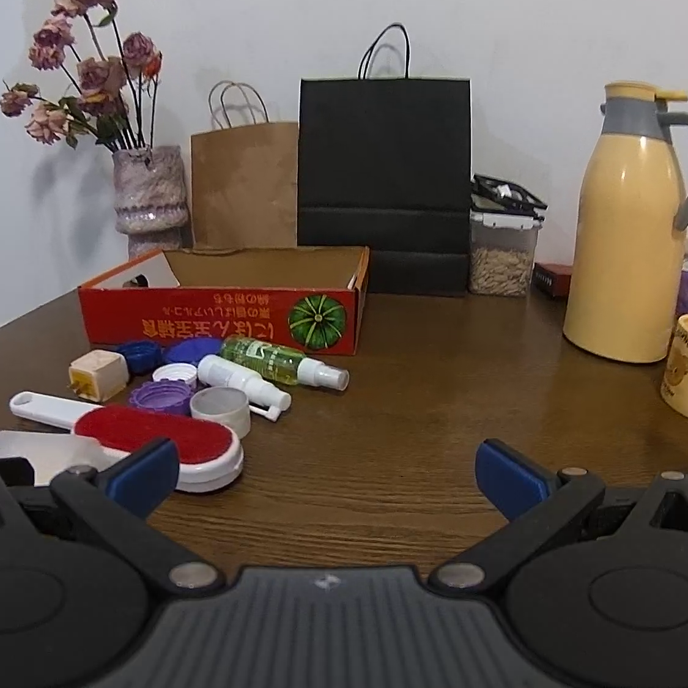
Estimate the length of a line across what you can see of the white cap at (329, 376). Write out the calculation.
True size: about 4.5 cm
Edges: (298, 368), (348, 382)
Apparent size = sqrt((348 - 298)^2 + (382 - 368)^2) = 52 px
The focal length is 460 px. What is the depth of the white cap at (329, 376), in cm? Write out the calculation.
Distance from the camera = focal length * true size / apparent size = 460 * 4.5 / 52 = 39.8 cm
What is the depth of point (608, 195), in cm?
40.5
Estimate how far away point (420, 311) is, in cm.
59.8
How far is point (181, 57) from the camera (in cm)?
70.9
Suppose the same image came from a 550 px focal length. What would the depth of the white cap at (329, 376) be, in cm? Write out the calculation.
Distance from the camera = focal length * true size / apparent size = 550 * 4.5 / 52 = 47.6 cm
